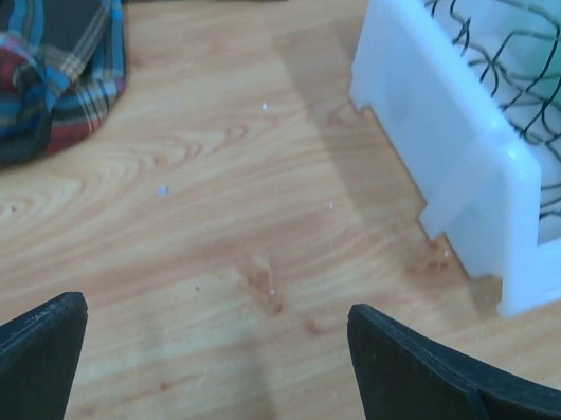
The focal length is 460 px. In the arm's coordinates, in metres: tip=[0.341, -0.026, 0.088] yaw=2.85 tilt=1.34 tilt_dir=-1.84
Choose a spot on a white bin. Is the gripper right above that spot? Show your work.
White bin: at (473, 166)
Going straight down, the gripper lands at: (232, 363)
Gap right in the picture ≈ 0.101 m
Gap up in the picture ≈ 0.065 m
Picture right, in the arm's axes = (cos(yaw), sin(yaw)) = (cos(2.85), sin(2.85)) = (-0.958, 0.287)
Picture up, in the arm's axes = (-sin(yaw), cos(yaw)) = (-0.287, -0.958)
Move = gap right · picture right + gap up · picture up = 0.101 · (-0.958, 0.287) + 0.065 · (-0.287, -0.958) = (-0.115, -0.033) m
Goal = tip + move = (0.341, -0.026) + (-0.115, -0.033) = (0.226, -0.059) m
Distance to move = √((-0.115)² + (-0.033)²) = 0.120 m
Lined up (within 0.02 m)? 0.120 ≥ 0.02, so no
